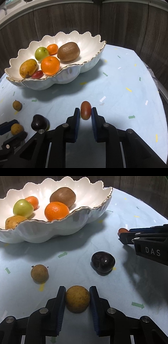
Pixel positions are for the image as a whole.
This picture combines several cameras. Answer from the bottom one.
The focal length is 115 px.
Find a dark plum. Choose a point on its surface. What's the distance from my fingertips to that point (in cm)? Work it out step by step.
Where the fingertips would meet: pixel (77, 289), depth ≈ 13.1 cm
Dark plum: pixel (103, 261), depth ≈ 13.0 cm
Forward = object depth − fingertip depth = 13.0 − 13.1 = -0.1 cm
Right of the fingertips ≈ 3.0 cm
Down from the fingertips ≈ -3.3 cm
Total distance = √(forward² + right² + down²) = √((-0.1)² + 3.0² + (-3.3)²) = 4.5 cm
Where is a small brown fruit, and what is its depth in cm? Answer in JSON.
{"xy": [39, 274], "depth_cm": 12.9}
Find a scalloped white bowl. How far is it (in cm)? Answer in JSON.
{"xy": [45, 230], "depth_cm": 13.1}
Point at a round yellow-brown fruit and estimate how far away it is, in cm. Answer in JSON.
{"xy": [77, 298], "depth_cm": 10.1}
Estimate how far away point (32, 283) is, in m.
0.137
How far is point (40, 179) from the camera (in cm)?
47.5
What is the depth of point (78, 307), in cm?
10.1
